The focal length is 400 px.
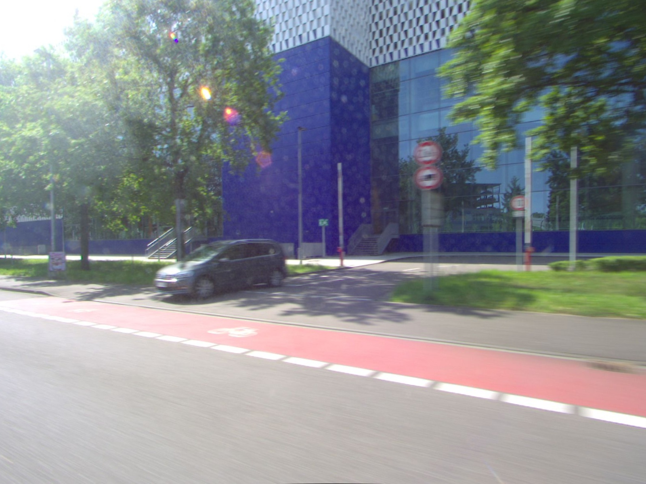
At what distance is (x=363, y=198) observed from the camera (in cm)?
3629

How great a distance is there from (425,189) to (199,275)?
6.62 meters

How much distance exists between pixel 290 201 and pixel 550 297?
87.3ft

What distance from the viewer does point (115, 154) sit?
18996 mm

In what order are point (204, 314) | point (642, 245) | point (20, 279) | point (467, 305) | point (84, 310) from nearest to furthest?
point (467, 305) < point (204, 314) < point (84, 310) < point (20, 279) < point (642, 245)

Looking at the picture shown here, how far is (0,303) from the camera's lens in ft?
37.9

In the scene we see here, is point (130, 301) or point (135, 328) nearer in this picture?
point (135, 328)

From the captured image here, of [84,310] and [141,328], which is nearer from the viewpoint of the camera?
[141,328]

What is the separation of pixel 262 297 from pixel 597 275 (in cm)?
1305

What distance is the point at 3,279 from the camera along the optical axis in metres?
18.9

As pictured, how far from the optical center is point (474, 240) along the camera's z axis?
32.4m

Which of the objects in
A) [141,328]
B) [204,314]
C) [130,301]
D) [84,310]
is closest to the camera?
[141,328]

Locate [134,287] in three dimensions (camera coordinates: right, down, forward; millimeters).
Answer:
(-6877, 1612, 14566)

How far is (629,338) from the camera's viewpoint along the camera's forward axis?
6197 mm

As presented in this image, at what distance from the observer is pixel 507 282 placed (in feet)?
43.5

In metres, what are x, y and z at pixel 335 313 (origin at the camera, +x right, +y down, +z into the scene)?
(0.29, 1.56, 8.93)

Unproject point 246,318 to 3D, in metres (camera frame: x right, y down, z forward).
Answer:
(-1.72, 1.66, 8.96)

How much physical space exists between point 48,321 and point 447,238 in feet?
98.4

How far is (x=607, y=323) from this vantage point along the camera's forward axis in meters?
7.02

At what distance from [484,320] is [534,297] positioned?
7.87 feet

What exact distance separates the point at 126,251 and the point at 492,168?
4569 centimetres

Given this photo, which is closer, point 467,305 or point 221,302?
point 467,305

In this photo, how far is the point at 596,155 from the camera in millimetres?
14542
